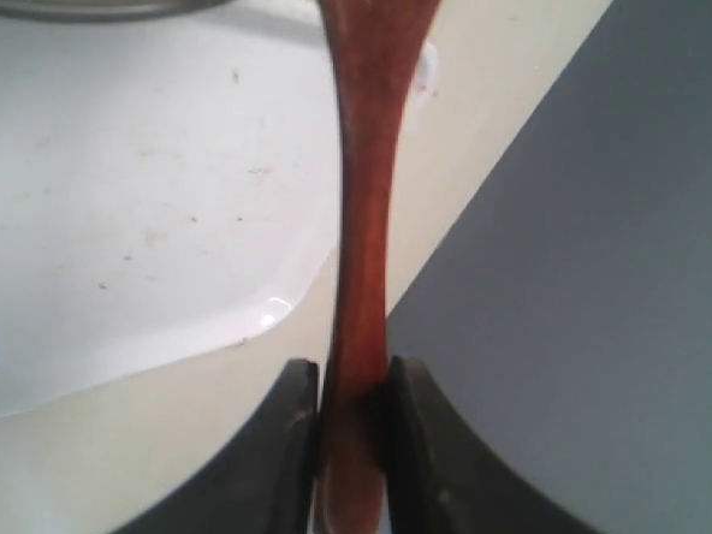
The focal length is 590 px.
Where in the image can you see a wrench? I don't see the wrench anywhere in the frame.
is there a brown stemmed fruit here No.
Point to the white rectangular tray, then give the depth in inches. <118, 219>, 8.4 inches
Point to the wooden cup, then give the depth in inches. There isn't a wooden cup in this view.
